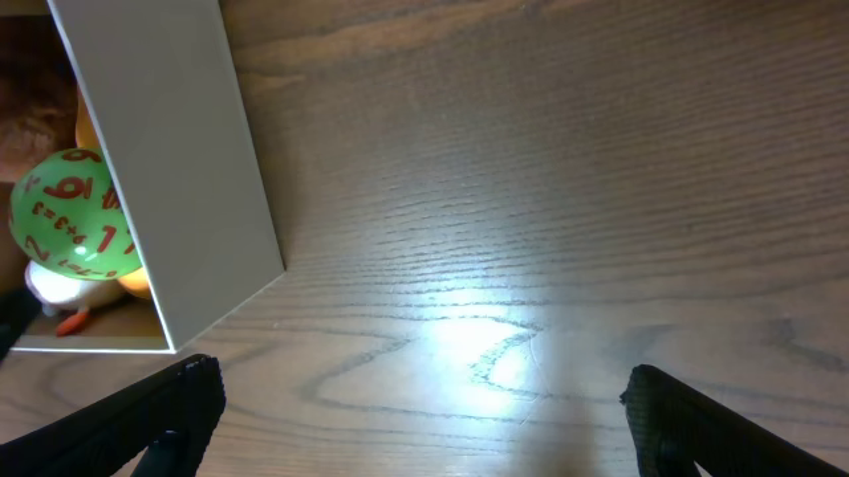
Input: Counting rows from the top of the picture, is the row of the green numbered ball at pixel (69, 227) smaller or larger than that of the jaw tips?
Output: The row number is smaller for the green numbered ball at pixel (69, 227).
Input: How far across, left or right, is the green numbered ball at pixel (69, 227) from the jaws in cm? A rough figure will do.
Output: Maybe 16 centimeters to the left.
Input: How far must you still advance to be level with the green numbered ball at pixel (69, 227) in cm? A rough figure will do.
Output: Around 10 centimeters forward.
